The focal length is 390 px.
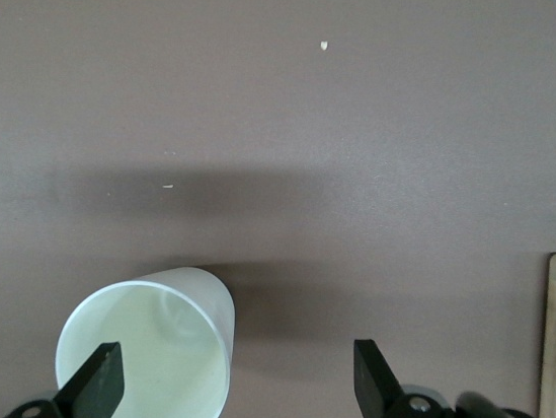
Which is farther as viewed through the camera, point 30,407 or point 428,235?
point 428,235

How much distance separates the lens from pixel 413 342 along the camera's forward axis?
9.42 inches

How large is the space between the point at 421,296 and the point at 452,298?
18 millimetres

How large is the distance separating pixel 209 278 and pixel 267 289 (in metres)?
0.039

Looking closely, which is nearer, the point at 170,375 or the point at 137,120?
the point at 170,375

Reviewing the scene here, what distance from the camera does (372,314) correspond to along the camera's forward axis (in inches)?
9.43

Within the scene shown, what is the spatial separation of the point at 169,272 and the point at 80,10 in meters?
0.172

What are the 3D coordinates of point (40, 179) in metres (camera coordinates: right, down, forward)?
(-0.153, -0.019, 0.244)

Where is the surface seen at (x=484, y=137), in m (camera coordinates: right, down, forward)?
(0.121, -0.042, 0.231)

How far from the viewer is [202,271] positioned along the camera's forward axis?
23.5cm

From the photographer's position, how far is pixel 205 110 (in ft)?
0.779

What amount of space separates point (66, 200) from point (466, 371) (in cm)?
26.8

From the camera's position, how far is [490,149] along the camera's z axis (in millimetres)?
232

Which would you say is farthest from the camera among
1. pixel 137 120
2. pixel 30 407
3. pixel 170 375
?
pixel 137 120

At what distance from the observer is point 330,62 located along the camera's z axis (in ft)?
0.764

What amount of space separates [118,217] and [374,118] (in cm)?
16.8

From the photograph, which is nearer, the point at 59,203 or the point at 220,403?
the point at 220,403

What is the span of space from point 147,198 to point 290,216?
0.090m

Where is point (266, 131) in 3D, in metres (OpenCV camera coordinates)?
(-0.007, -0.047, 0.237)

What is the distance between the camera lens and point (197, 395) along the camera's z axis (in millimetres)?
198

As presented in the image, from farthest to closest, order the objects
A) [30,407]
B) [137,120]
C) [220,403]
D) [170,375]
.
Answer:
1. [137,120]
2. [170,375]
3. [220,403]
4. [30,407]

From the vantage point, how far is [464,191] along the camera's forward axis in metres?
0.234

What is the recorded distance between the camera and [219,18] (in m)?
0.234
